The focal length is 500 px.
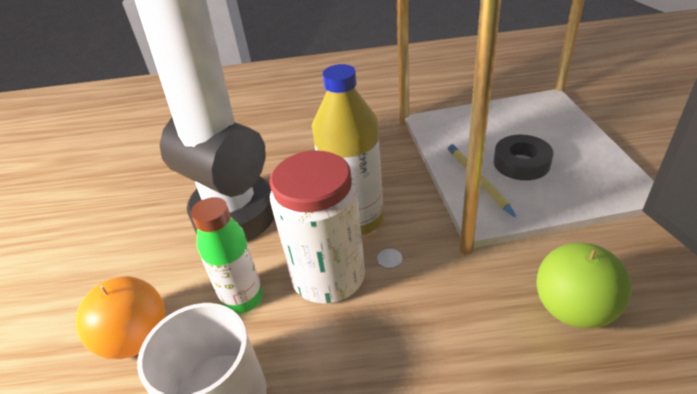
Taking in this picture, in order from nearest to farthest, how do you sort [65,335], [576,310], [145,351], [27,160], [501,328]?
[145,351] < [576,310] < [501,328] < [65,335] < [27,160]

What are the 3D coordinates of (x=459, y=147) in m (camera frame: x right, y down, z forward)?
(0.140, -0.063, 0.631)

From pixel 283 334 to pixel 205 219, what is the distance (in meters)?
0.13

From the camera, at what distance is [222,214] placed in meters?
0.41

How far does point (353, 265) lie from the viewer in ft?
1.50

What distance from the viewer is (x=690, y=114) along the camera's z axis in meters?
0.36

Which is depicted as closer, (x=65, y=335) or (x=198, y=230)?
(x=198, y=230)

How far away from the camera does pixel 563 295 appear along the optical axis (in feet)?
1.33

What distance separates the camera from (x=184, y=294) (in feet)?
1.66

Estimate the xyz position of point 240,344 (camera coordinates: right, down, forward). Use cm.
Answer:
(-9.1, 12.5, 42.2)

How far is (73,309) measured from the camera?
1.654 feet

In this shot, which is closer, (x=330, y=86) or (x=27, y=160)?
(x=330, y=86)

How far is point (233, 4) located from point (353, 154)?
1.58 m

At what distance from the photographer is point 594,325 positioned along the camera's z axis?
1.344ft

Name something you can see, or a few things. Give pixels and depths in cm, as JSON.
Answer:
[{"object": "jar", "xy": [319, 225], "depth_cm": 40.6}, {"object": "bottle", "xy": [352, 139], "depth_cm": 46.2}, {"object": "coin", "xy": [390, 258], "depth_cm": 51.4}]

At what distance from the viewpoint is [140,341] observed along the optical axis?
42.9cm

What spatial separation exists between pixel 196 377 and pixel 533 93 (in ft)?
1.86

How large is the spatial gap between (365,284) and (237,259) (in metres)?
0.13
